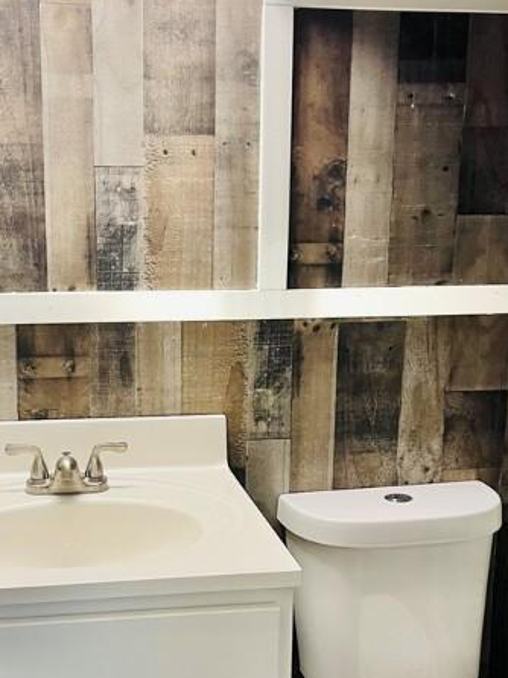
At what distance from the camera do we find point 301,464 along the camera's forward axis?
1838mm

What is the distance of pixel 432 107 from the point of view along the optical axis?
179cm

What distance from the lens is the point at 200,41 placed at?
1674mm

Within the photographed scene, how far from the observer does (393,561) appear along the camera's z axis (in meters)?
1.71

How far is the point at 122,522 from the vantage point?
1.59 m

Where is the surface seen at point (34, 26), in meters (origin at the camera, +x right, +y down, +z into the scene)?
(-0.41, -0.58, 1.60)

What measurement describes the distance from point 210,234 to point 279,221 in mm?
138

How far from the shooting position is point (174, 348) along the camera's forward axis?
1.74 m

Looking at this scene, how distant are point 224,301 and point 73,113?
464mm

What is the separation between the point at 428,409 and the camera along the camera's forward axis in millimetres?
1887

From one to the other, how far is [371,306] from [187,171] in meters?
0.47

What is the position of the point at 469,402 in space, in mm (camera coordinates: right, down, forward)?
(459, 136, 1906)

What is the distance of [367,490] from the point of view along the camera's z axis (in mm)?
1848

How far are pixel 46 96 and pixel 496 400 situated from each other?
1125mm

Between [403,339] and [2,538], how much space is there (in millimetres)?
904

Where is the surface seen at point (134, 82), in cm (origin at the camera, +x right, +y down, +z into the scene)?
(-23, -49, 165)

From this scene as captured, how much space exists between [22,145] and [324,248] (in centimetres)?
63

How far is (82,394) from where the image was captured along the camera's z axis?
171 centimetres
